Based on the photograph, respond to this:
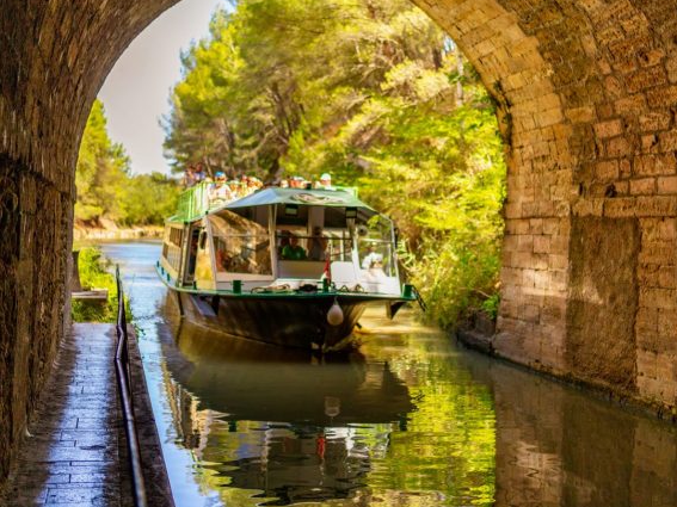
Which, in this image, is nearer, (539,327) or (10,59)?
(10,59)

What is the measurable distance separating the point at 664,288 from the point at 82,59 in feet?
21.3

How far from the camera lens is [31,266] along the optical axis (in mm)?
6157

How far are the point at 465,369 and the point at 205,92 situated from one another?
126 ft

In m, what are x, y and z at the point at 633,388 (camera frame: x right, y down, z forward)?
(3.41, 1.56, 10.65)

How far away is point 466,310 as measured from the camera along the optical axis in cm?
1706

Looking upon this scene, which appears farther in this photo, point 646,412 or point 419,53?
point 419,53

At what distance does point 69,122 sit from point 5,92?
16.8ft

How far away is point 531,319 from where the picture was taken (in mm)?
13230

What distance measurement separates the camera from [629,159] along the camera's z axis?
35.5ft

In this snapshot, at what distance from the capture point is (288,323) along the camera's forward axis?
587 inches

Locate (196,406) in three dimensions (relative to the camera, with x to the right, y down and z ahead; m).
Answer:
(-1.66, 1.79, 10.96)

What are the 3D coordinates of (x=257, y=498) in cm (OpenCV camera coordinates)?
(-62, 188, 719)

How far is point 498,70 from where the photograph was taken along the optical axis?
12987 mm

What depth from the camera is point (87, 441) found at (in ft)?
19.7

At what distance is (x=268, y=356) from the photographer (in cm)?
1487

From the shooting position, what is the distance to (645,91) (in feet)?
33.4

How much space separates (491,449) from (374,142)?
679 inches

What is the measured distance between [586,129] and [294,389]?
197 inches

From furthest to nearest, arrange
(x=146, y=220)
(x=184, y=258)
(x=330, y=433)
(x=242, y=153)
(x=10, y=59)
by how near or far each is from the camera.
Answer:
(x=146, y=220) > (x=242, y=153) > (x=184, y=258) > (x=330, y=433) > (x=10, y=59)

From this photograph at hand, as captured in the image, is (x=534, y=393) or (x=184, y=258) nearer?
(x=534, y=393)

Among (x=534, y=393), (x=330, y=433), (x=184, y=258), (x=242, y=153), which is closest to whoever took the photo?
(x=330, y=433)

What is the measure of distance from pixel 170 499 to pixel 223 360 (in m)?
9.37
